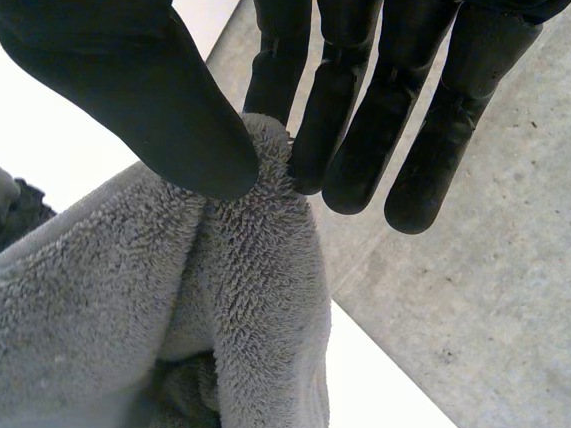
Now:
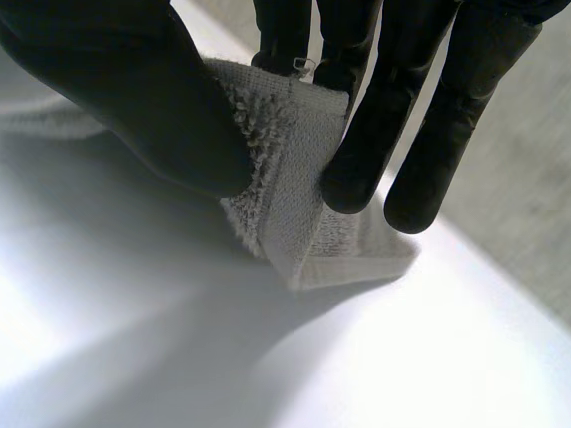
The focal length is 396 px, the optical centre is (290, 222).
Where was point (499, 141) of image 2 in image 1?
[541, 364]
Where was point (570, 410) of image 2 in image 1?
out of view
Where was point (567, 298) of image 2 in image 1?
out of view
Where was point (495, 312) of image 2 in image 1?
out of view
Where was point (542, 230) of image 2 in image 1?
out of view
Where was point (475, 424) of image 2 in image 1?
out of view
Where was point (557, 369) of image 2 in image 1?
out of view
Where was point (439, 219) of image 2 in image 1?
out of view
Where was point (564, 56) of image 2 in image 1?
out of view
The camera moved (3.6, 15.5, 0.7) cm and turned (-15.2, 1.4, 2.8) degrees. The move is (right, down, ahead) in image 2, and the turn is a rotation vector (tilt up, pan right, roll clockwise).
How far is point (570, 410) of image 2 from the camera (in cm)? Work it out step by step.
Match in image 1: out of view, so can't triangulate
Estimated depth ≈ 43.8 cm
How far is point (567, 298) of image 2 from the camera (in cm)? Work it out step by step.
Match in image 1: out of view, so can't triangulate
Estimated depth ≈ 59.2 cm
